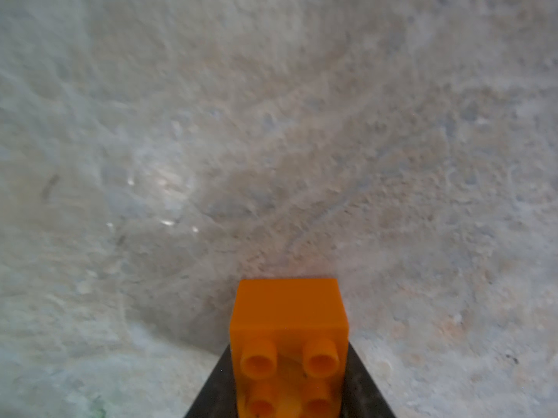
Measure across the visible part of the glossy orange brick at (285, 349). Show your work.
Actual size ~ 3.1 cm
Edges: (231, 349), (347, 349)
Size in the image = 347 - 231 = 116 px
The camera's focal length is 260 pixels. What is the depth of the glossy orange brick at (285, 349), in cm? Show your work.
Depth = focal length * actual size / size in the image = 260 * 3.1 / 116 = 6.9 cm
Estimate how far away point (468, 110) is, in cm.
6.9
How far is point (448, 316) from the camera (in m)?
0.095
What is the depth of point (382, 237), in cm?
8.0
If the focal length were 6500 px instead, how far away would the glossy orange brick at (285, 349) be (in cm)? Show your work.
Depth = focal length * actual size / size in the image = 6500 * 3.1 / 116 = 173.7 cm
